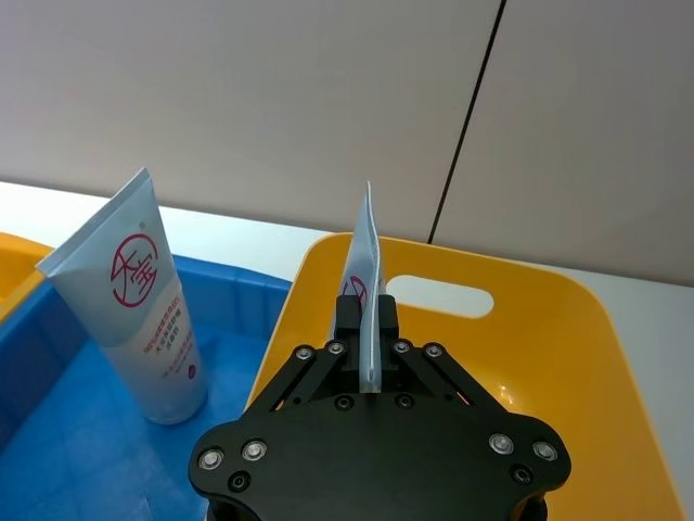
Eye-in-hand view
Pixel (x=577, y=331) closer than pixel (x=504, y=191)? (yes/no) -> yes
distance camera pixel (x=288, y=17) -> approximately 32.3 centimeters
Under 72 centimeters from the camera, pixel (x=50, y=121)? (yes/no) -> yes
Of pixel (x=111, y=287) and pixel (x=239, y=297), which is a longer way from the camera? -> pixel (x=239, y=297)
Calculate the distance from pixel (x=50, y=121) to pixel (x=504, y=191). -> approximately 45.1 centimeters
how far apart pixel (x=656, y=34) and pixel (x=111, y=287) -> approximately 39.3 centimeters
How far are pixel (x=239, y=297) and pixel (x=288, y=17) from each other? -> approximately 21.7 centimeters
